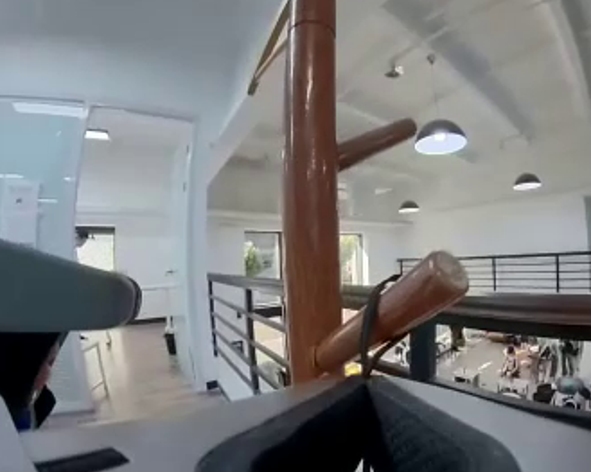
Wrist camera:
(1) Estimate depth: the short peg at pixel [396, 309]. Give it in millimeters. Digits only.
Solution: 106
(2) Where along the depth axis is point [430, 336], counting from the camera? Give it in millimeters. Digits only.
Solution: 580
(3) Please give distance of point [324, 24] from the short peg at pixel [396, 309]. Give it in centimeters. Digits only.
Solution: 17.7
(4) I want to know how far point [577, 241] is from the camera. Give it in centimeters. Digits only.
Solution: 304.4
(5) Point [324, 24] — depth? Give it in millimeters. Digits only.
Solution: 152
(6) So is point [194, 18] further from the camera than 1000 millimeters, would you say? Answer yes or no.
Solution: Yes
